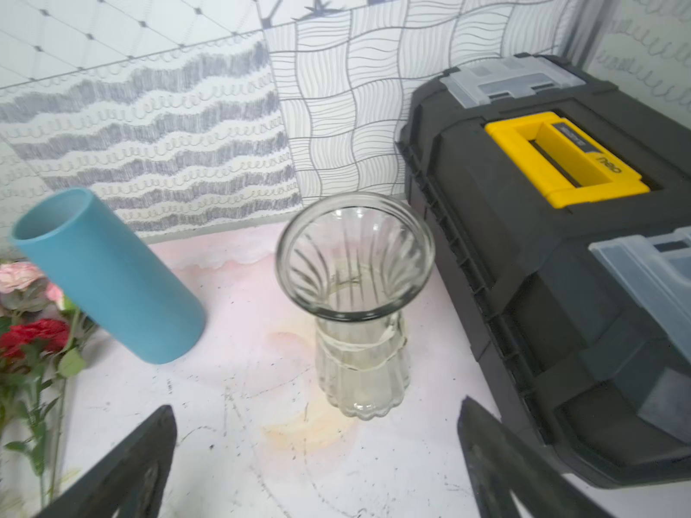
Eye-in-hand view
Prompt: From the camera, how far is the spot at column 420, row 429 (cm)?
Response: 31.3

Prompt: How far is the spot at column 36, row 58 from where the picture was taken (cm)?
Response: 31.5

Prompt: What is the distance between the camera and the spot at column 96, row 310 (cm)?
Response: 27.1

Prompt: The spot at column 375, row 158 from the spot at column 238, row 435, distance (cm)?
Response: 42.4

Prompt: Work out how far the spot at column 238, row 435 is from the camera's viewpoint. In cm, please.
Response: 31.5

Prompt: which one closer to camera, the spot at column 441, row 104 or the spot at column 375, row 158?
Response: spot at column 441, row 104

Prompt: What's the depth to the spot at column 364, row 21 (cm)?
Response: 35.6

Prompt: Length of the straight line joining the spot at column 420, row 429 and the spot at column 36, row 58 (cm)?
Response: 60.9

